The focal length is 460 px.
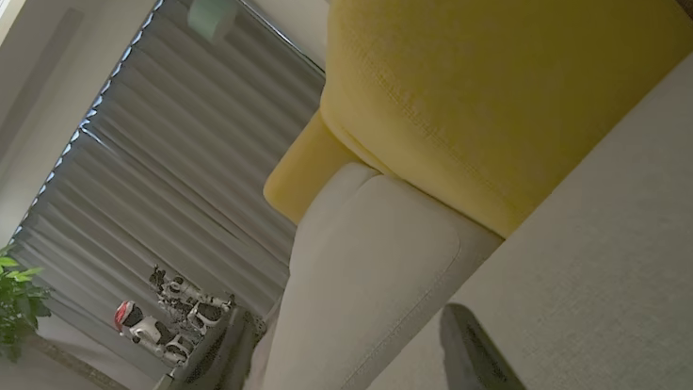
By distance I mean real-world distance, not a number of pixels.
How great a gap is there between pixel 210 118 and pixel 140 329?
5.818 ft

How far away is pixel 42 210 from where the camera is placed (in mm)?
3832

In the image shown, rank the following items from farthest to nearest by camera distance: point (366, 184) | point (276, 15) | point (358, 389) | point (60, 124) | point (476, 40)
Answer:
point (60, 124)
point (276, 15)
point (366, 184)
point (358, 389)
point (476, 40)

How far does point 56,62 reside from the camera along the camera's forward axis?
3.548 metres

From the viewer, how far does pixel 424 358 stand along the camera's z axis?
40.9 cm

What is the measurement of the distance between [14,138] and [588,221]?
4.313m

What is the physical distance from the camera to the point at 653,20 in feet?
1.772

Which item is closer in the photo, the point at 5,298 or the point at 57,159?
the point at 5,298

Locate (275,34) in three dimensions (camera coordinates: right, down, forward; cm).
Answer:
(-53.3, -117.8, 374.5)

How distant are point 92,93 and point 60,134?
1.363 feet

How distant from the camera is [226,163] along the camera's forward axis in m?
3.836

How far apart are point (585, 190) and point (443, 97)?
0.199 metres

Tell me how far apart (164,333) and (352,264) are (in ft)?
10.727

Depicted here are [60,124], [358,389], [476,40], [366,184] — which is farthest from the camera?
[60,124]

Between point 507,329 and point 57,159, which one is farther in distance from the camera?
point 57,159

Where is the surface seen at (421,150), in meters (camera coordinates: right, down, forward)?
(0.093, -0.053, 0.598)

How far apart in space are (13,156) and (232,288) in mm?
1998

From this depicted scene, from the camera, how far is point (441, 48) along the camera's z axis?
534 mm

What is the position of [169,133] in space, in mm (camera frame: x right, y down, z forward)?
(-1393, -475, 3799)

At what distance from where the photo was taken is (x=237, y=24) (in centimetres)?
373.6

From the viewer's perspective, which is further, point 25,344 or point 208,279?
point 208,279

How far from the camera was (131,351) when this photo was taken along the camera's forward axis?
3922 millimetres

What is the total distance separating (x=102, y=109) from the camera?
148.16 inches
